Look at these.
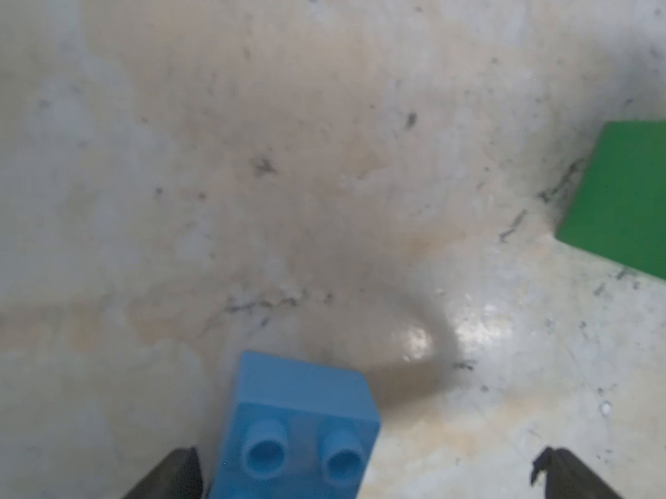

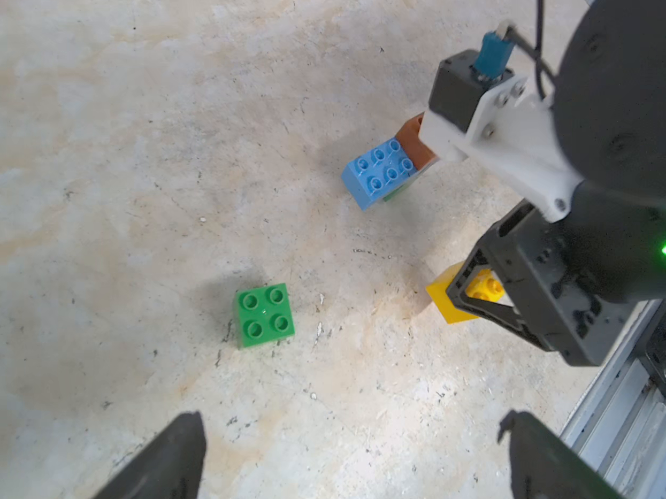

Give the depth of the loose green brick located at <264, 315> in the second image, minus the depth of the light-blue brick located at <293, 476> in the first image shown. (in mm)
136 millimeters
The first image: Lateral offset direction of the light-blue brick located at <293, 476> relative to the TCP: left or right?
Left
